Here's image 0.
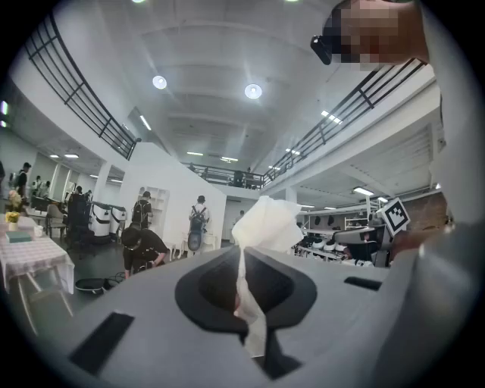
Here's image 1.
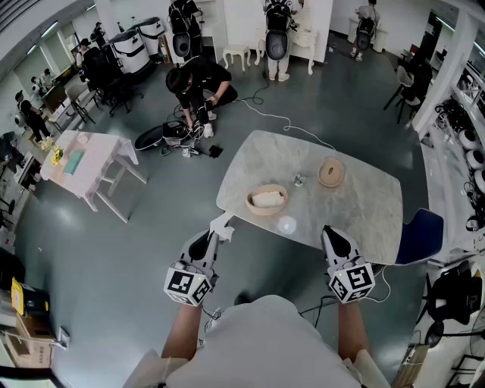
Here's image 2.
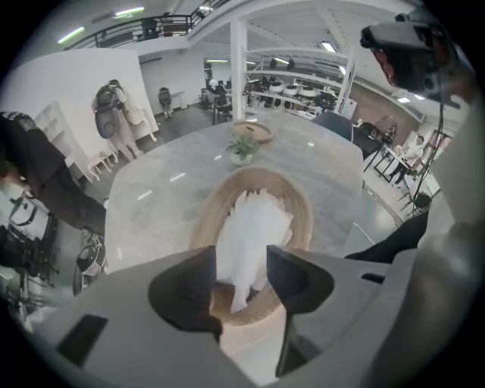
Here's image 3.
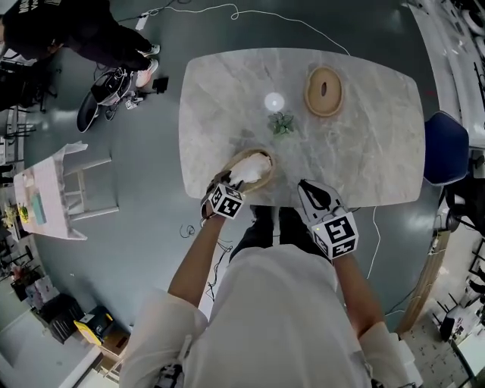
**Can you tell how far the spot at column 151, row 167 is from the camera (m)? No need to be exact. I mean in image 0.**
around 3.3 metres

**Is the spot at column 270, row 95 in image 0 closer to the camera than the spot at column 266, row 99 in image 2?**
no

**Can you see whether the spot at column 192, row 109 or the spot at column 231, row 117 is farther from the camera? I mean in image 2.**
the spot at column 192, row 109

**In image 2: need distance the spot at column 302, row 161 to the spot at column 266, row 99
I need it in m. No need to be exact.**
around 3.2 metres

